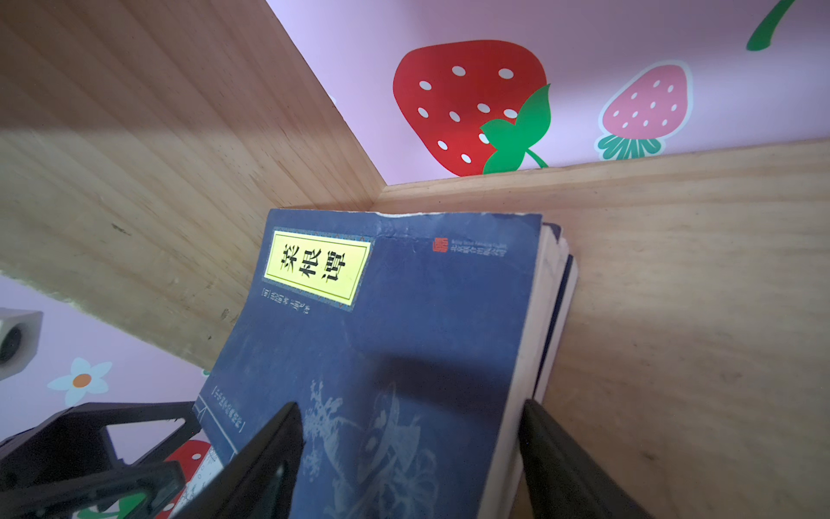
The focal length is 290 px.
To point the jaws dead-on at the wooden board at x=690, y=386, how much should they move horizontally and vertically in the end effector's frame in cm? 9.2 cm right, 0.9 cm up.
Which way to the yellow label at x=315, y=264 from the tool tip, left or right? Left.
Give the up/down error between the gripper's forward axis and the yellow label at x=315, y=264, measured in the wrist camera view. Answer in cm. 1.0 cm up.
How far is it, along the gripper's heading, from the fingertips to the yellow label at x=315, y=264 in cm? ~8.0 cm.
